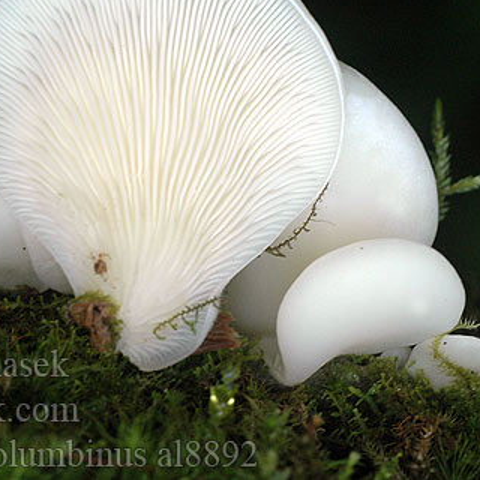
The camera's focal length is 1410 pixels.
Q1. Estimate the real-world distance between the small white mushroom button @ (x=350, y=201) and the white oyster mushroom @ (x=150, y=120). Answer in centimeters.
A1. Best guess: 3.6 cm.

